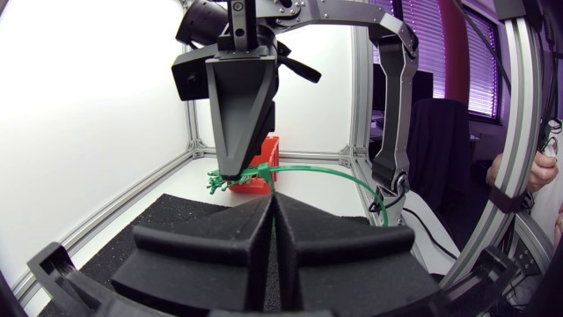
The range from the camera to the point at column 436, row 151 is 738 millimeters.
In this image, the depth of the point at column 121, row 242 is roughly 322 millimeters.
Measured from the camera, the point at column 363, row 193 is 509 millimeters away.
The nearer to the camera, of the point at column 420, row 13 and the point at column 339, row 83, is the point at column 339, row 83.
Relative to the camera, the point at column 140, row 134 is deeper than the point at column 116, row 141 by 106 millimeters.
